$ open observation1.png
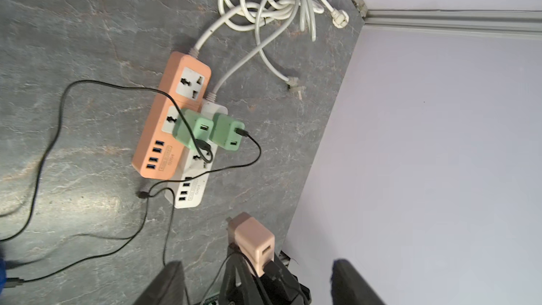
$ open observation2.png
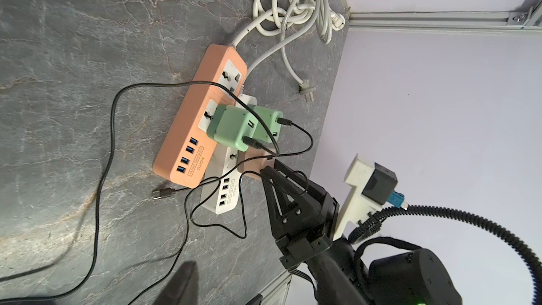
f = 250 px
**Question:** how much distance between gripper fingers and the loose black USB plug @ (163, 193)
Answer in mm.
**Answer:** 225

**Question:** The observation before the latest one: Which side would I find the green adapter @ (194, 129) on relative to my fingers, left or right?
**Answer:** left

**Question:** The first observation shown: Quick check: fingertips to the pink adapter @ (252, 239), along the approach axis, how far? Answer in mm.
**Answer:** 102

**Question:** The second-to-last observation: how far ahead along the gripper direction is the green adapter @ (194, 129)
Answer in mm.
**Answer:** 207

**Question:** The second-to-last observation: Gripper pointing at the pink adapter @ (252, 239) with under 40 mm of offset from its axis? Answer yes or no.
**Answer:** No

